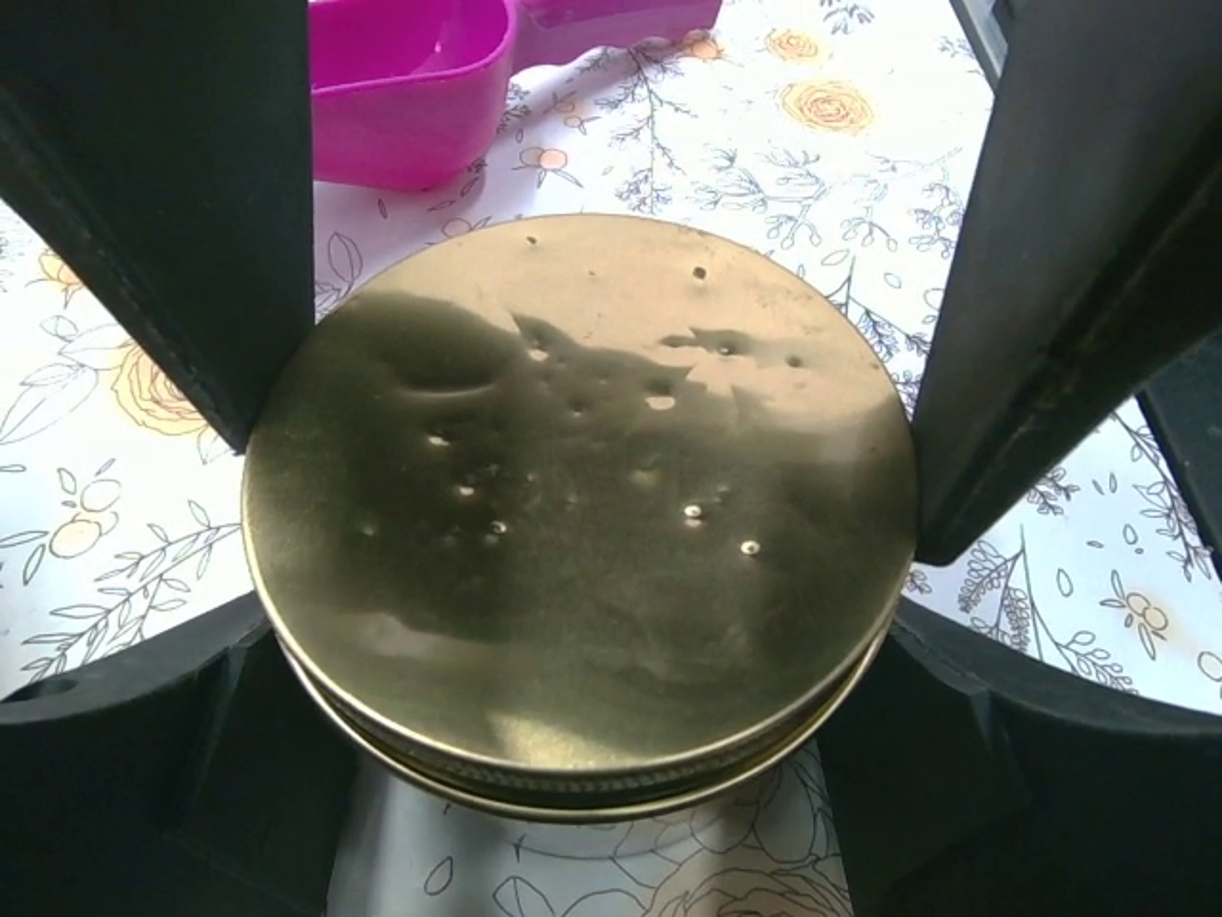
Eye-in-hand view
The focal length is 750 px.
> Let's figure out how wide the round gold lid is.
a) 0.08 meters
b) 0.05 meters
a) 0.08 meters
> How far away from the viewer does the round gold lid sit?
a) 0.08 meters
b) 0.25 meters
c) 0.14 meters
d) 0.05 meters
a) 0.08 meters
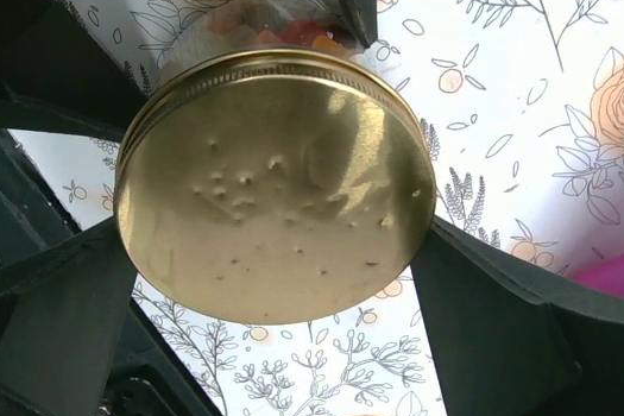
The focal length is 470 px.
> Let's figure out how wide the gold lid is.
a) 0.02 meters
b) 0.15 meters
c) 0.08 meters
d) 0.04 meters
c) 0.08 meters
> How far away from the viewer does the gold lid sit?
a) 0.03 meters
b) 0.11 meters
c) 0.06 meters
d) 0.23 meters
b) 0.11 meters
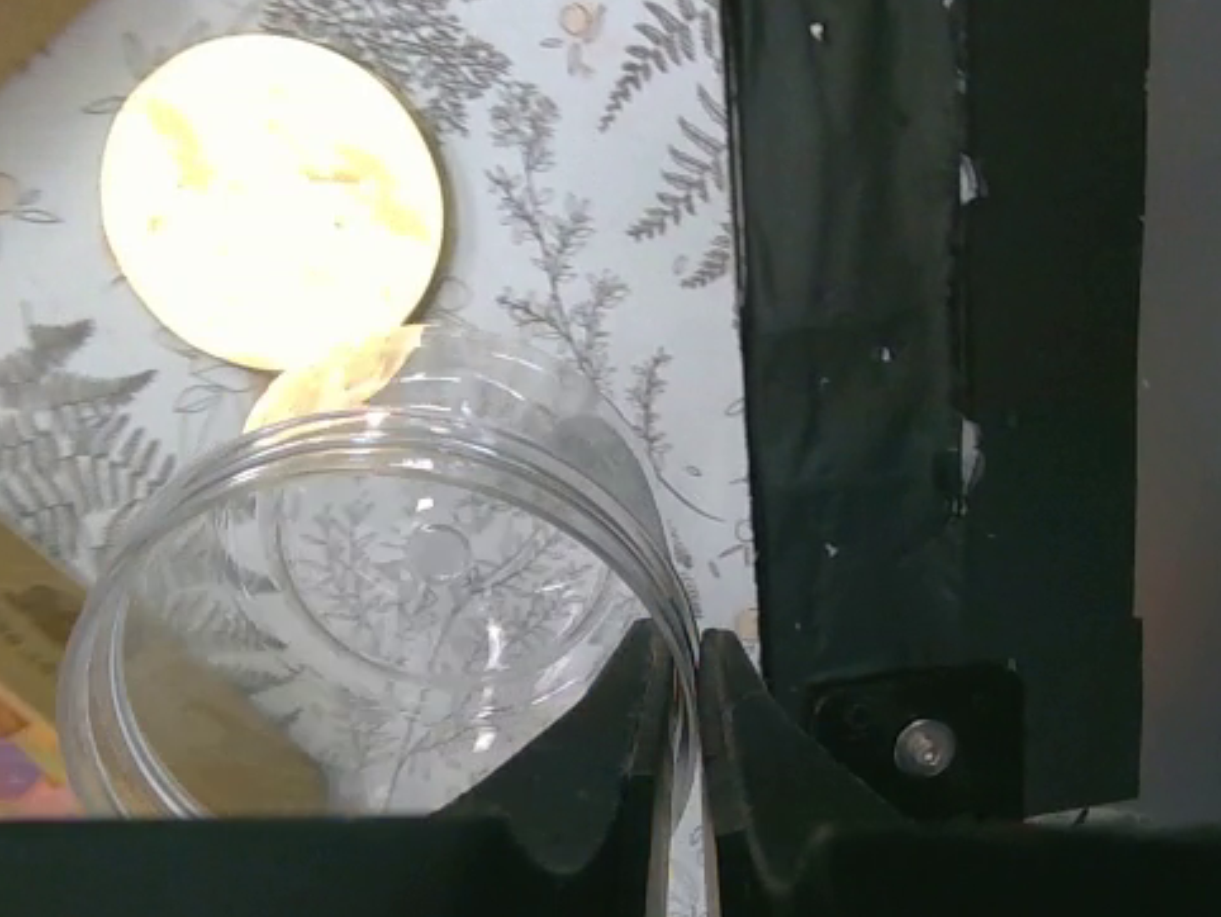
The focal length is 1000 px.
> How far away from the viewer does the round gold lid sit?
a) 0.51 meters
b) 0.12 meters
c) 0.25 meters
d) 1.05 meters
c) 0.25 meters
